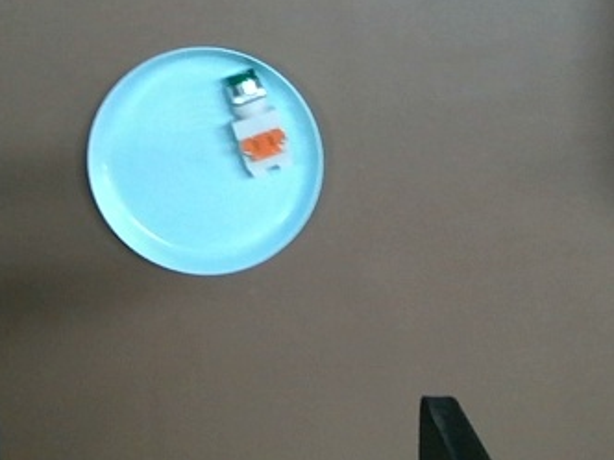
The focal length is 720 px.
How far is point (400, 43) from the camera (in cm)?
56.5
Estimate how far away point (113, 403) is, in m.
0.621
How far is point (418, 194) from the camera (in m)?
0.590
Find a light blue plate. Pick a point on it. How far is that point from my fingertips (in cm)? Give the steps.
Where the fingertips would meet: at (212, 415), depth ≈ 16.4 cm
Light blue plate: at (174, 191), depth ≈ 58.1 cm
Forward = object depth − fingertip depth = 58.1 − 16.4 = 41.7 cm
Right of the fingertips ≈ -5.7 cm
Down from the fingertips ≈ -2.5 cm
Distance = √(forward² + right² + down²) = √(41.7² + (-5.7)² + (-2.5)²) = 42.2 cm
